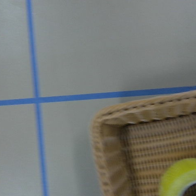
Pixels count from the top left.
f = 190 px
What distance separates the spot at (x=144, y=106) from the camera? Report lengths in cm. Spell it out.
Twenty-seven centimetres.

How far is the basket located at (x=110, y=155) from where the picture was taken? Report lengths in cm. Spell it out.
Twenty-nine centimetres.

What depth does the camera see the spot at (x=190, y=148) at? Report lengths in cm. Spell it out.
Thirty centimetres.

